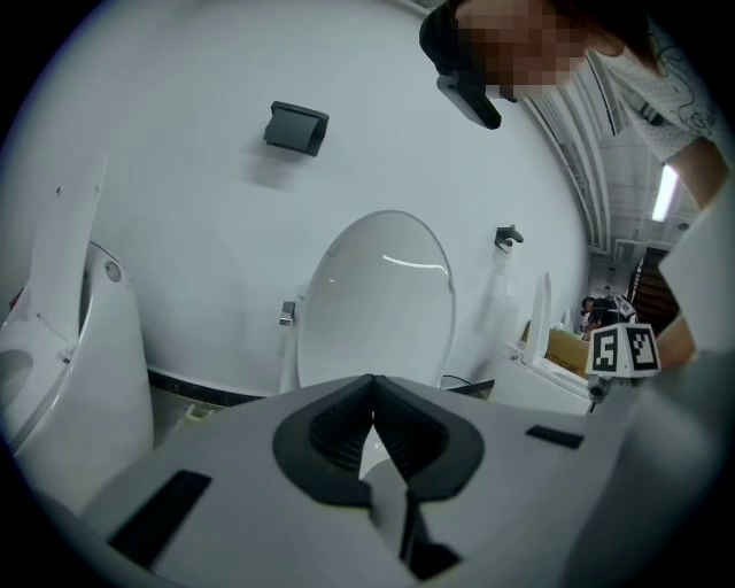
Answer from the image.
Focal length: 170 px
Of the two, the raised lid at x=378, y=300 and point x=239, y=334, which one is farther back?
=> Point x=239, y=334
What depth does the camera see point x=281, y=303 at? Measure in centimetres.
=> Approx. 53.2 centimetres
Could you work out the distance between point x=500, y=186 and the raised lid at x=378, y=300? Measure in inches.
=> Approx. 41.9 inches
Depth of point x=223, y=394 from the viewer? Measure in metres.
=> Approx. 0.502 metres
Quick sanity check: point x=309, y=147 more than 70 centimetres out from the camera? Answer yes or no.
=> No
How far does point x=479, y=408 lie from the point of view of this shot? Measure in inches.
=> Approx. 2.3 inches
